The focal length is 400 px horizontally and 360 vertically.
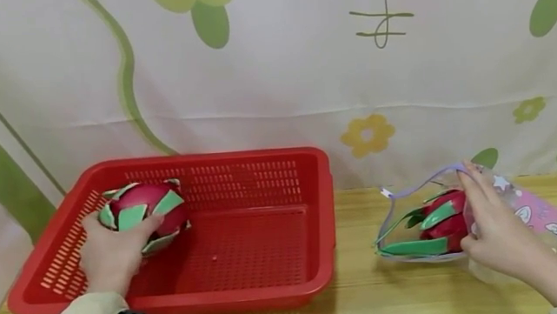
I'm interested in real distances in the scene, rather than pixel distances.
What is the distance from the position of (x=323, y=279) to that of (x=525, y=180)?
1.369ft

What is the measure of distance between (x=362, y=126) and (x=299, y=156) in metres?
0.102

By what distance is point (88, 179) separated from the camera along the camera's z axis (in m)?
0.614

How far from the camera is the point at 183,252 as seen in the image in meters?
0.611

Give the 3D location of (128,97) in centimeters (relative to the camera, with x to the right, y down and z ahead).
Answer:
(-18.8, -8.0, 58.4)

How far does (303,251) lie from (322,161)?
146 millimetres

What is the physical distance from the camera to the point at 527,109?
54.6 cm

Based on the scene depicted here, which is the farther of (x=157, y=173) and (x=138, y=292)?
(x=157, y=173)

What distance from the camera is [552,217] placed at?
1.468 ft

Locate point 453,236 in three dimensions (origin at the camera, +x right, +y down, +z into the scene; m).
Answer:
(0.213, 0.106, 0.458)

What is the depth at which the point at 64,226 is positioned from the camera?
55.2 centimetres

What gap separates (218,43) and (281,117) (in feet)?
0.426

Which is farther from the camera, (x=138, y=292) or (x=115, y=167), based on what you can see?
(x=115, y=167)

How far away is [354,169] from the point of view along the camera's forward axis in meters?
0.630

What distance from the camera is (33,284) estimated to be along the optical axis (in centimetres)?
49.4

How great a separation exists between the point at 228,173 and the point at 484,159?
1.335 ft

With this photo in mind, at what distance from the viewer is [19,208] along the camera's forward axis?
664 millimetres

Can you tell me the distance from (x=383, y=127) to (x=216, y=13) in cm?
26.4

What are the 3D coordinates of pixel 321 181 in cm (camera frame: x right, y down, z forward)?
(5.7, 3.5, 53.6)

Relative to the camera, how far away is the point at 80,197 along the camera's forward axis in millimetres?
591
